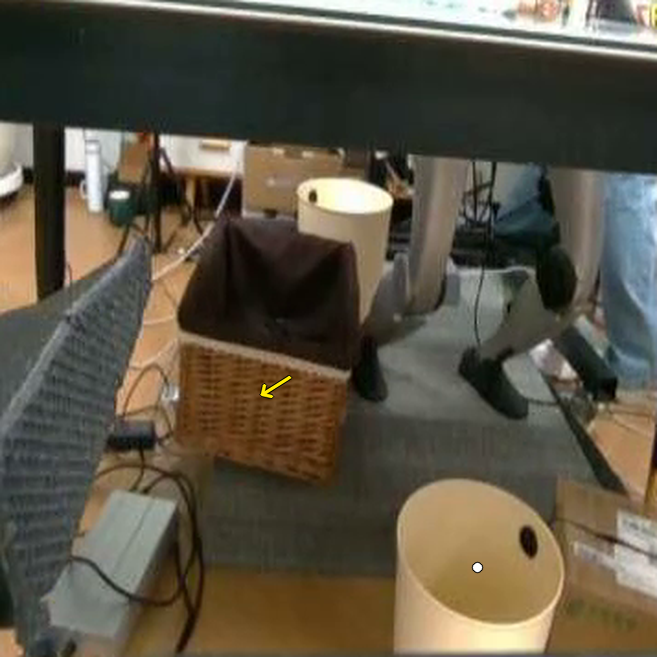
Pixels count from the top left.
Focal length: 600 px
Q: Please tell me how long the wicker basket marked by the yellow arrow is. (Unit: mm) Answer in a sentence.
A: The longest visible dimension of the wicker basket marked by the yellow arrow is 295 millimeters.
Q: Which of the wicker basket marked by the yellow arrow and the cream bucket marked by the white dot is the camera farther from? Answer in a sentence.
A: Of the two, the wicker basket marked by the yellow arrow and the cream bucket marked by the white dot, the farther is the wicker basket.
